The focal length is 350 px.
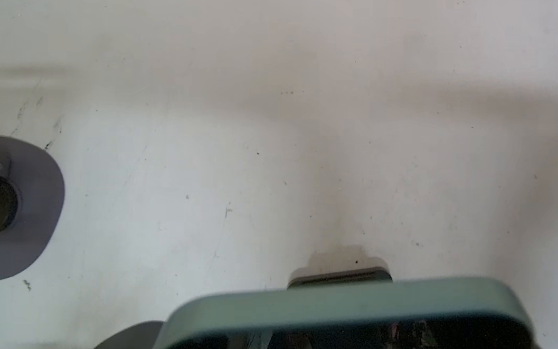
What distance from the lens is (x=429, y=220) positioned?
0.23 metres

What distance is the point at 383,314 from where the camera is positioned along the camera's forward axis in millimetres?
62

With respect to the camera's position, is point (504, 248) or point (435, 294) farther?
point (504, 248)

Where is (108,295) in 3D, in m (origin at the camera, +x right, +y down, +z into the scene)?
(-0.104, 0.070, 0.264)

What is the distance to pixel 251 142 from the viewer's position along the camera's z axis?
25.5 centimetres

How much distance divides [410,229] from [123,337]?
7.67 inches

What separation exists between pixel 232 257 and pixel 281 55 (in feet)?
0.44

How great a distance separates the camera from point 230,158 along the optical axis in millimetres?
256

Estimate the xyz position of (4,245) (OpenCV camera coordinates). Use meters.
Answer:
(-0.169, 0.039, 0.273)

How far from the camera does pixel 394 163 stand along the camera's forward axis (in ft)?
0.78

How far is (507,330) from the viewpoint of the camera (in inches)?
2.81

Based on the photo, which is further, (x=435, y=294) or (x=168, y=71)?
(x=168, y=71)

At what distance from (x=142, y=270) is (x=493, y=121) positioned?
0.26 metres

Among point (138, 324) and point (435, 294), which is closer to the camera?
point (435, 294)

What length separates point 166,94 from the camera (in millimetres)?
265

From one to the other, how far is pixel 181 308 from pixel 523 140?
0.25 m

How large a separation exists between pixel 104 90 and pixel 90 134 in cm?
3.0

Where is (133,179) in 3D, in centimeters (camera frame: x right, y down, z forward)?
(-9.3, 0.1, 26.5)

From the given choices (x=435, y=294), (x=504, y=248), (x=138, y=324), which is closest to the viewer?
(x=435, y=294)

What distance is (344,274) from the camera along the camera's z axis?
0.24 metres

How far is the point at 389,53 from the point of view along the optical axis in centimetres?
24.3

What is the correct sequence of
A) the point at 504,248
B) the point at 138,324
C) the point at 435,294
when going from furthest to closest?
1. the point at 138,324
2. the point at 504,248
3. the point at 435,294
